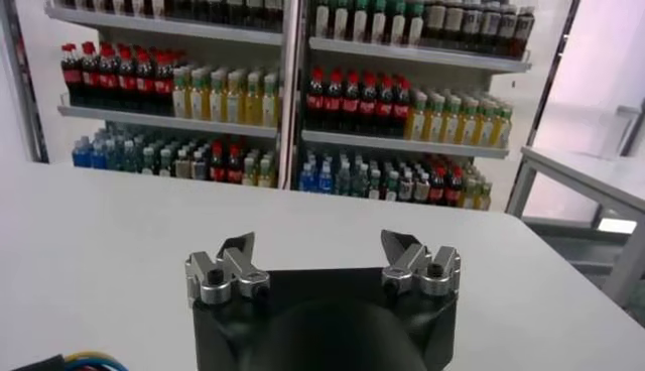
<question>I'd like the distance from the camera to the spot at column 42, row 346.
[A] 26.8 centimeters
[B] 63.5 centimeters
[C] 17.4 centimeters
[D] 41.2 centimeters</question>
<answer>[A] 26.8 centimeters</answer>
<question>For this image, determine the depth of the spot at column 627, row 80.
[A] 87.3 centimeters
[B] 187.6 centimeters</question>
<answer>[B] 187.6 centimeters</answer>
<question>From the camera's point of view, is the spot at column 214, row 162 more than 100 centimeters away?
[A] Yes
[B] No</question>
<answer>[A] Yes</answer>
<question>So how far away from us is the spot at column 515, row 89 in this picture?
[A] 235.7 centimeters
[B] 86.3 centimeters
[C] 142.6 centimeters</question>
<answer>[C] 142.6 centimeters</answer>
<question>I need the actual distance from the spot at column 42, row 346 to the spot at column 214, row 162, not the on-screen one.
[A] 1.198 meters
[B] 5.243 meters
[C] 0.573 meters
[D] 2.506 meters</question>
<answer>[A] 1.198 meters</answer>
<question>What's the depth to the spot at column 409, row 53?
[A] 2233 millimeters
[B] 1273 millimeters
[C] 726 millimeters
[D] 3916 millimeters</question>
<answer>[B] 1273 millimeters</answer>
